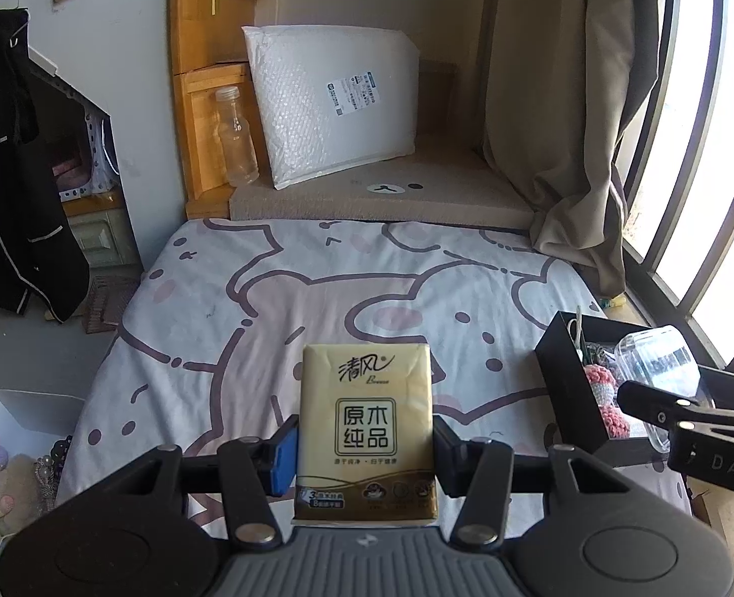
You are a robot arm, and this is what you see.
**Estimate the true distance between the bed at (357, 291) and the golden tissue pack at (367, 422).**
~14.7 in

**Camera distance of the empty bottle at (236, 135)?**
~23.3 in

**Does the bubble-wrap parcel at (332, 102) appear deeper in the image than the black tray at (569, 367)? True or false?**
True

